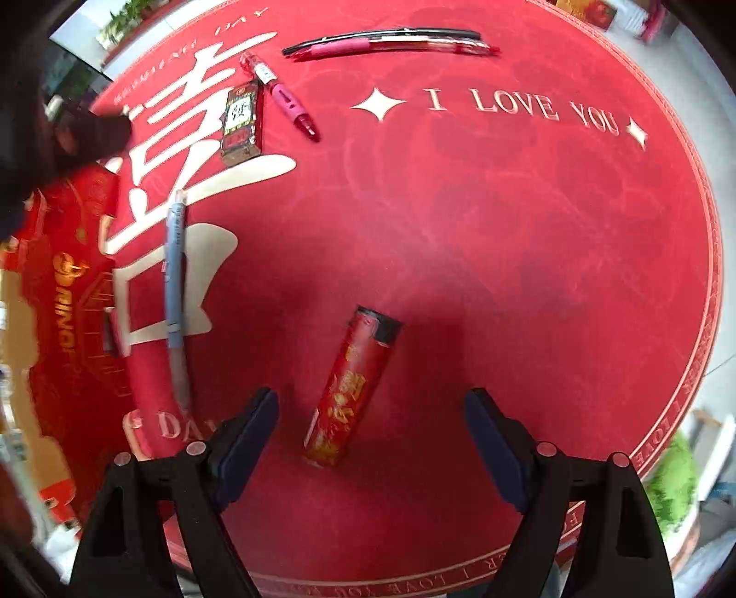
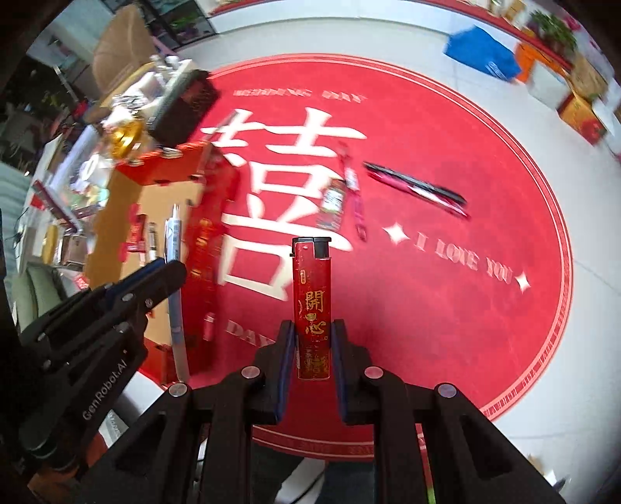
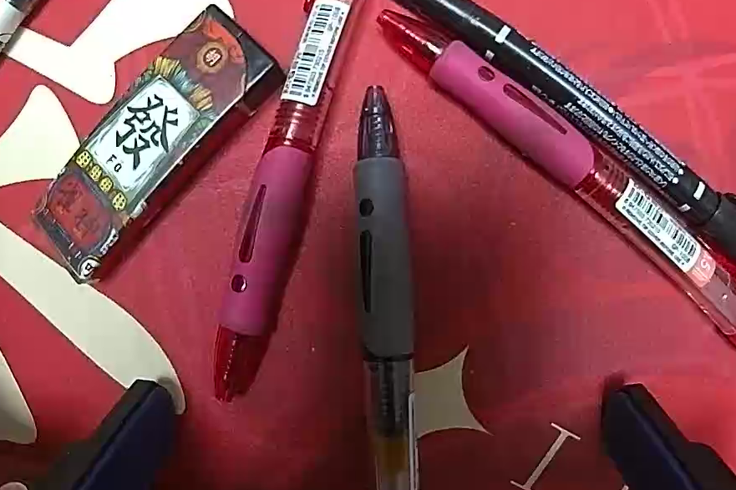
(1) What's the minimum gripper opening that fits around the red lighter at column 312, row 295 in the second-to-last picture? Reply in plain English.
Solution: Width-wise, the red lighter at column 312, row 295 in the second-to-last picture comes in at 1.9 centimeters.
